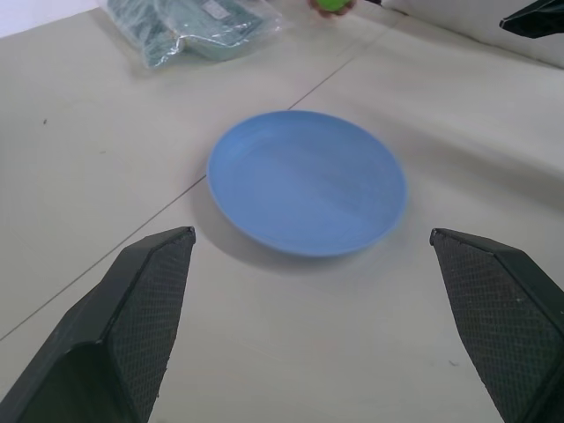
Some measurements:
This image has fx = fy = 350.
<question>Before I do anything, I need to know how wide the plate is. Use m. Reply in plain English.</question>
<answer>Just about 0.190 meters.</answer>
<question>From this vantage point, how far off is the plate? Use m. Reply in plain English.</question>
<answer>Approximately 0.358 meters.</answer>
